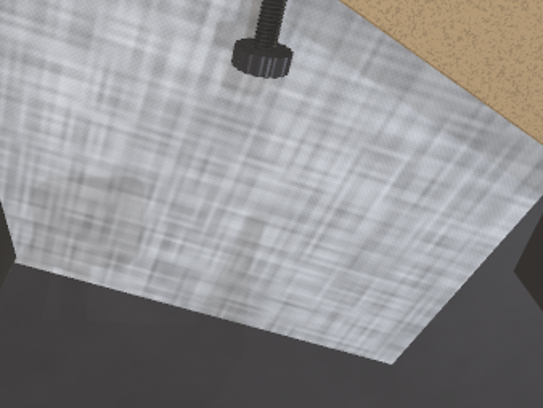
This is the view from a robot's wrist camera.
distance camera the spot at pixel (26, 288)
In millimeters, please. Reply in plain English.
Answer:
Close to 273 millimeters.
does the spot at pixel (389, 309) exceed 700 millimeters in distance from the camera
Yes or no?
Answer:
No
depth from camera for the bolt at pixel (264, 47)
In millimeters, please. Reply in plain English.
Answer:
Around 177 millimeters.
